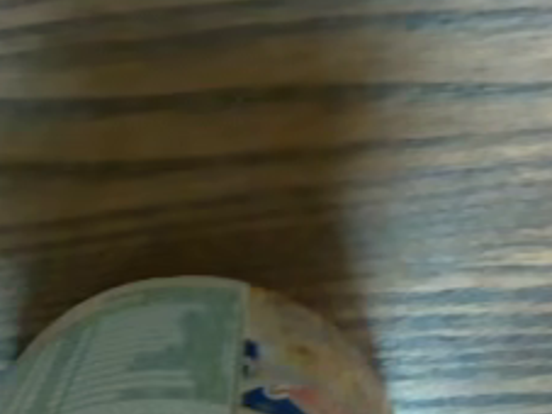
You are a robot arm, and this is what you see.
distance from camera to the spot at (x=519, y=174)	122 mm.
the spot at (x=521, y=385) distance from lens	133 mm.
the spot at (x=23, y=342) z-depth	128 mm.
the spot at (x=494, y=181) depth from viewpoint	123 mm.
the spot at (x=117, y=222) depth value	123 mm.
